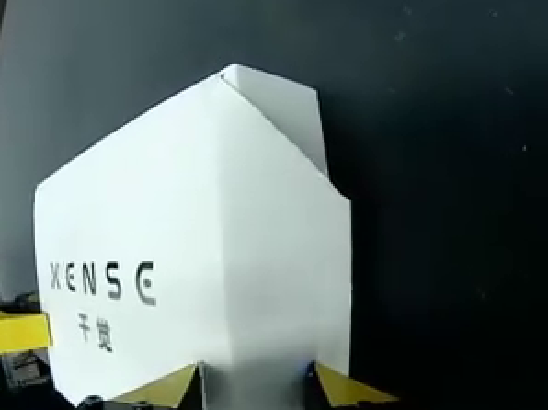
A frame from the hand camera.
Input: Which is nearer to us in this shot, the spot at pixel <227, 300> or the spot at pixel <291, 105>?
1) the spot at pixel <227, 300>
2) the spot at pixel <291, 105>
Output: 1)
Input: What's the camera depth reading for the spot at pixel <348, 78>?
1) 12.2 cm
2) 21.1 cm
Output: 1)
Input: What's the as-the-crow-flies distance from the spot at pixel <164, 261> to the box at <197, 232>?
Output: 2.0 cm
